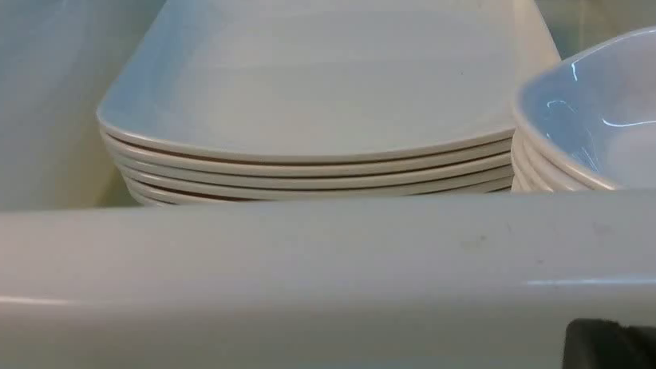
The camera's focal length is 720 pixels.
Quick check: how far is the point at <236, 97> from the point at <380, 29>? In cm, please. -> 10.9cm.
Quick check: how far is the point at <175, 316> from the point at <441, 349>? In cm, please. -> 5.2cm.
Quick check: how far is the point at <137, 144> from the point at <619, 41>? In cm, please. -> 20.9cm.
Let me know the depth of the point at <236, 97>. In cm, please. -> 37.9cm.
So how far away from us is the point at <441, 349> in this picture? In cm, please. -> 14.0cm.
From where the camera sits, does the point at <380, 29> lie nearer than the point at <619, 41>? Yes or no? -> No.
